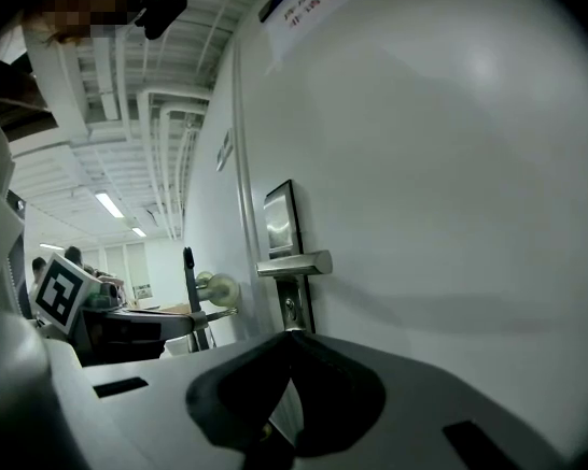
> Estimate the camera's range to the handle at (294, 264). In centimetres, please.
15.2
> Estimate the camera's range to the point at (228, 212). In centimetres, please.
57.7
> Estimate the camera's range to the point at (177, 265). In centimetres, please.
402.8
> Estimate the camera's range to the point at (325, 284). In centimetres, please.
20.5
